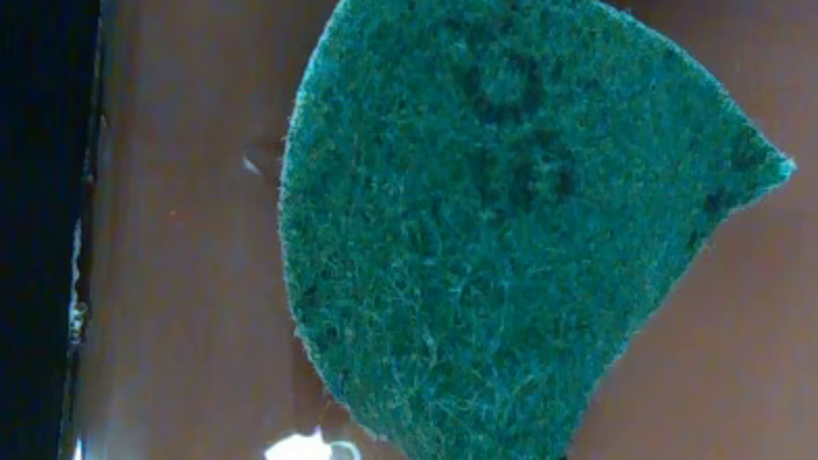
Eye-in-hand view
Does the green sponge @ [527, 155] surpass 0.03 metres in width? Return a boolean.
true
